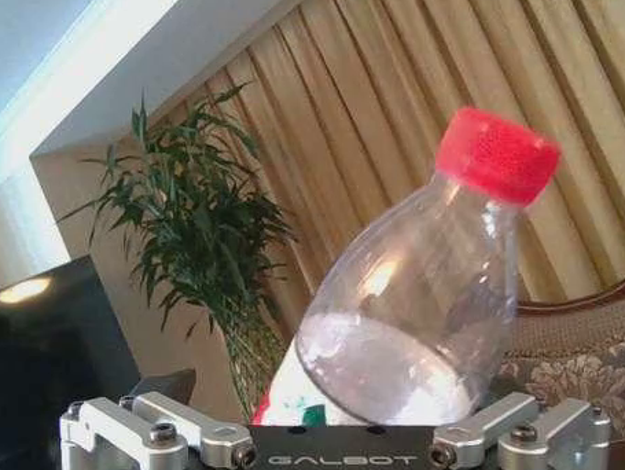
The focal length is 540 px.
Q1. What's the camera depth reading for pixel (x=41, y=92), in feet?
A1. 8.3

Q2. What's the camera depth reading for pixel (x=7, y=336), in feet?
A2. 7.7

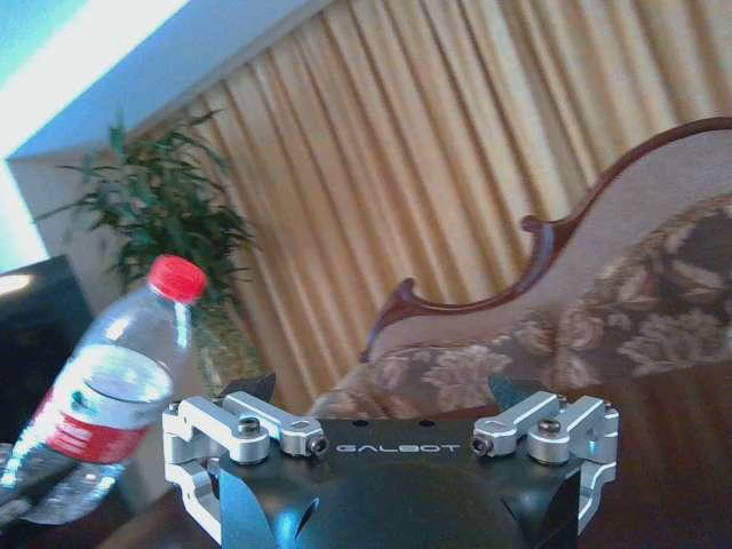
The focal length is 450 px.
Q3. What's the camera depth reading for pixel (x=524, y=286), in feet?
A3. 5.7

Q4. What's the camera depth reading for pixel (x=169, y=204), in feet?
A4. 7.1

